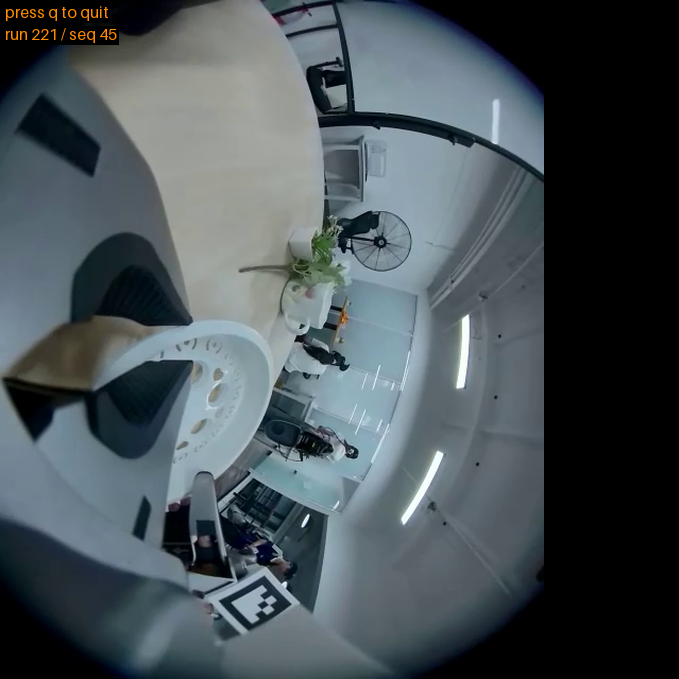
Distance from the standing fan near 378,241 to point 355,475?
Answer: ~4.16 metres.
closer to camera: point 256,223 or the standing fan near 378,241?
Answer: Point 256,223.
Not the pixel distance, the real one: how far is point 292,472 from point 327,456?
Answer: ~2.61 metres.
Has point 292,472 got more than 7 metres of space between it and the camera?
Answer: No.
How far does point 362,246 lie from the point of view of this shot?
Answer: ~1.86 metres.
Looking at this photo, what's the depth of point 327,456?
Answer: ~1.68 metres.
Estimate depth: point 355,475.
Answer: ~2.46 metres.
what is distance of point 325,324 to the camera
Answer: ~2.89 metres.
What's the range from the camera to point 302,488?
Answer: ~2.90 metres.
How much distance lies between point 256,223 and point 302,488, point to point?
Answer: ~4.58 metres.
